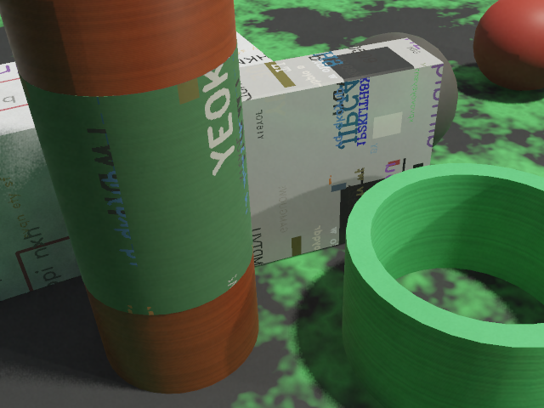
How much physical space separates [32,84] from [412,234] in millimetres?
155

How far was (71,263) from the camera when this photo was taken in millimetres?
257

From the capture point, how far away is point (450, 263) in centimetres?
25.6

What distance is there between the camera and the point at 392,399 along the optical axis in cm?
19.8

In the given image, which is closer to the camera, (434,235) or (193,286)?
(193,286)

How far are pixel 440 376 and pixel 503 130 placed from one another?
213 millimetres

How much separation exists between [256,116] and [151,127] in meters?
0.08

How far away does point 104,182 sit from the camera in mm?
159

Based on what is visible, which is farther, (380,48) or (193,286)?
(380,48)

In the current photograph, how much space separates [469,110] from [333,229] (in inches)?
6.20

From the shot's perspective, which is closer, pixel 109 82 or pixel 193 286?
pixel 109 82

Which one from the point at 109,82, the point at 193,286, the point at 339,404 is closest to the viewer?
the point at 109,82

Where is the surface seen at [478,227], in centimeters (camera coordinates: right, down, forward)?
(8.3, 0.9, 24.2)

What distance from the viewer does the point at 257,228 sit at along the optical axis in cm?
25.1

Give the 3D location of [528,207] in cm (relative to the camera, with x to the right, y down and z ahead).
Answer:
(9.7, 0.1, 22.6)

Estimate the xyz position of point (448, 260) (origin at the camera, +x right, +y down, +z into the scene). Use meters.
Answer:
(0.075, 0.024, 0.255)

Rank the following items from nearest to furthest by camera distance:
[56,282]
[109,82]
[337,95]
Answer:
[109,82], [337,95], [56,282]

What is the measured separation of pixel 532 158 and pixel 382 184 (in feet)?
0.46

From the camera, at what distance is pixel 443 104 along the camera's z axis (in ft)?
0.95

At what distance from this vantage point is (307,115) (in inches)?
8.96

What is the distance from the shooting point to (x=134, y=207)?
163 millimetres

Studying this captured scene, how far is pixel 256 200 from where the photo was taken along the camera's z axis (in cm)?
24.2
